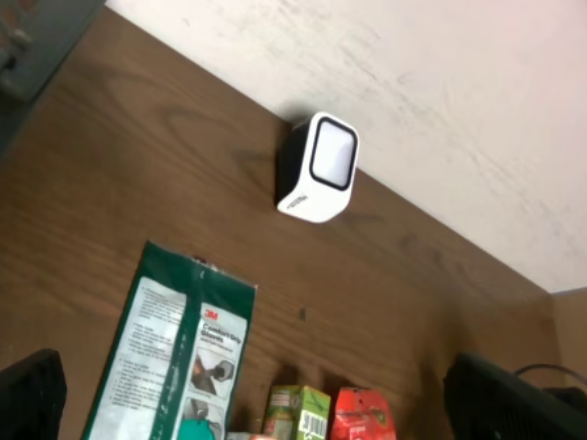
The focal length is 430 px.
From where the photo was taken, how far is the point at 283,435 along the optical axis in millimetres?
416

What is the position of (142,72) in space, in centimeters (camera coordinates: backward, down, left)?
(-49.2, -17.6, 18.0)

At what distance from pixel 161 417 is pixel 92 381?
0.226 ft

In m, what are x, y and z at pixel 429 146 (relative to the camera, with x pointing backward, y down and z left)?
(-0.660, -0.111, -0.201)

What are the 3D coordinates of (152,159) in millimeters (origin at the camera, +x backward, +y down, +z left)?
(-464, -68, 158)

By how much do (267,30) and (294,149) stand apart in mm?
148

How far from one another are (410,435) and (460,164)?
0.406 meters

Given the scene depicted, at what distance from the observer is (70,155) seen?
40.2cm

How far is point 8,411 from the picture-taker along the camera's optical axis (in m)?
0.069

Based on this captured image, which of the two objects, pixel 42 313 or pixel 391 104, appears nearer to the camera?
pixel 42 313

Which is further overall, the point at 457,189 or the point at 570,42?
the point at 457,189

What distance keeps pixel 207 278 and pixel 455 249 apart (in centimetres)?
55.6

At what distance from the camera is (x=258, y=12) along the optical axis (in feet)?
1.601

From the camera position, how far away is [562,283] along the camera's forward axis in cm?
102.0

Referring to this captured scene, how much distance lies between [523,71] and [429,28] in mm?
135

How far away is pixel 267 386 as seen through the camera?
1.541 ft

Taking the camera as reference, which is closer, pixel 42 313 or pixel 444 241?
pixel 42 313

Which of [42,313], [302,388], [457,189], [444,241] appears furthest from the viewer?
[444,241]

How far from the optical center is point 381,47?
0.519 metres

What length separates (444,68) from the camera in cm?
54.0

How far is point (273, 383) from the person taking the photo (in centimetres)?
47.5

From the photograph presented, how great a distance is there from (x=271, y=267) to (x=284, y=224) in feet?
0.223

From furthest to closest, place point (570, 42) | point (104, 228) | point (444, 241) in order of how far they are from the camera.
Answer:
point (444, 241), point (570, 42), point (104, 228)
